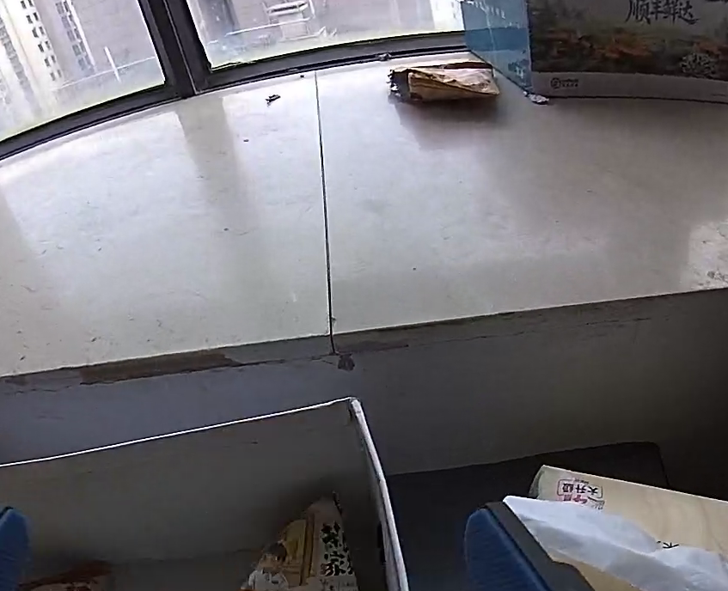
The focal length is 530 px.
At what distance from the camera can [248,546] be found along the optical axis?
277mm

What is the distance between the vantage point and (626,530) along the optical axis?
0.162 metres

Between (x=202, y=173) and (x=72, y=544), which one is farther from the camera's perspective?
(x=202, y=173)

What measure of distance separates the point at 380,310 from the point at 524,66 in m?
0.363

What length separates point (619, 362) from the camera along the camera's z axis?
0.269 meters

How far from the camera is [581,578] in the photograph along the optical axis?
8.0 centimetres

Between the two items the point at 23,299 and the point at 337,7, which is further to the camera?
the point at 337,7

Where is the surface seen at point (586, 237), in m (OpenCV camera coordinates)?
(0.135, -0.037, 0.296)

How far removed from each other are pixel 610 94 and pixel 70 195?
1.847 feet

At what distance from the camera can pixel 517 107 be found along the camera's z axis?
0.471 m

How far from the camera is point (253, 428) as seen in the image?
0.226 metres

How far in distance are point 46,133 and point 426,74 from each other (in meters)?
0.594

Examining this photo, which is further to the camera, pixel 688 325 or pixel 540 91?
pixel 540 91

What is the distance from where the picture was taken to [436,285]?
0.275 m

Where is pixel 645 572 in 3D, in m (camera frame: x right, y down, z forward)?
(0.103, 0.088, 0.145)

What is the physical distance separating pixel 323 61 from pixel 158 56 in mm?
235

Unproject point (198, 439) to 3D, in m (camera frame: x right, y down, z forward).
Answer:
(-0.073, 0.065, 0.223)

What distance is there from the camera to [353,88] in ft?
1.887

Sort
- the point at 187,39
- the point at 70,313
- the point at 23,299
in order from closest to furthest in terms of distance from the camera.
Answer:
the point at 70,313 → the point at 23,299 → the point at 187,39

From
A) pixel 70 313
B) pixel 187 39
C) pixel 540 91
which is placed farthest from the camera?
pixel 187 39

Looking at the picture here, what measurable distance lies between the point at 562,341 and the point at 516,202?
0.111 m

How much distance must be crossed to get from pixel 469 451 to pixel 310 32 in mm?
631

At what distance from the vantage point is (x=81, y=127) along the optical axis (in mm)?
692
